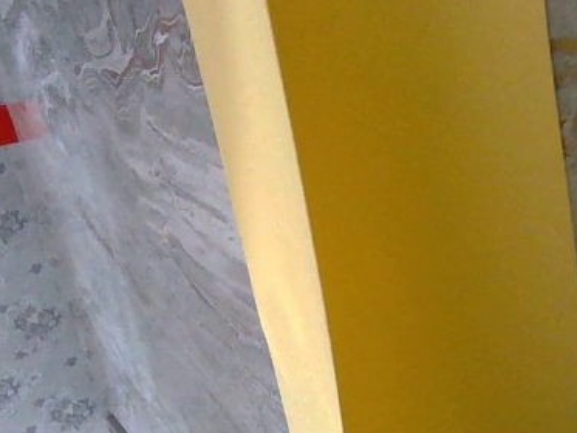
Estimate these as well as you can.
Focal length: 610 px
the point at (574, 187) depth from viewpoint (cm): 6.8
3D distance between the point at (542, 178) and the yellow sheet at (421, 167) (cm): 1.4
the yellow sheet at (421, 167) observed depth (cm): 7.3
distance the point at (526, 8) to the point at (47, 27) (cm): 27.0
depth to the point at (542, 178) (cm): 7.0
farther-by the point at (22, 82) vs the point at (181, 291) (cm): 17.5
